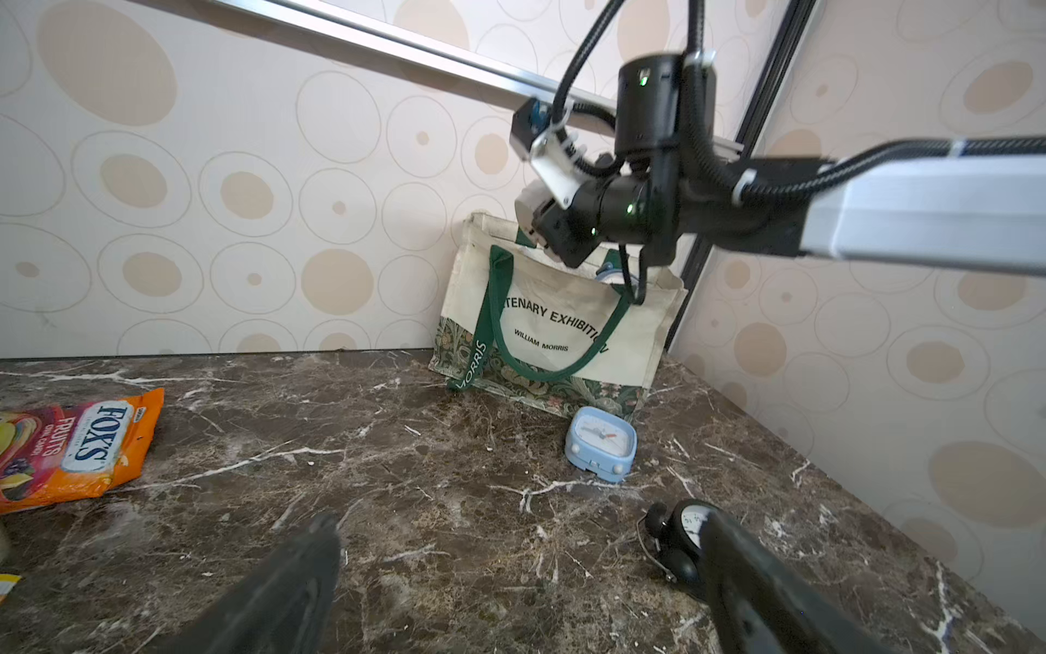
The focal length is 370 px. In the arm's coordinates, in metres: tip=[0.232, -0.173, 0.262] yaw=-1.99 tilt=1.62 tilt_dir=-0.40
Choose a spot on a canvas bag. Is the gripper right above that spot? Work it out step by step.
Canvas bag: pixel (566, 317)
Going straight down, the gripper lands: below the picture
Offset right in the picture ≈ 0.081 m
Offset up in the picture ≈ 0.370 m
Picture right, in the arm's axes = (cos(yaw), sin(yaw)) = (cos(-1.99), sin(-1.99)) = (-0.407, -0.913)
Picture up, in the arm's axes = (-sin(yaw), cos(yaw)) = (0.913, -0.407)
Move = offset right × picture right + offset up × picture up = 0.081 × (-0.407, -0.913) + 0.370 × (0.913, -0.407) = (0.305, -0.225) m
Goal = tip + move = (0.232, -0.173) + (0.305, -0.225) = (0.537, -0.398) m
Distance to move = √(0.305² + (-0.225)²) = 0.379 m
Lined up (within 0.02 m)? 0.379 ≥ 0.02, so no
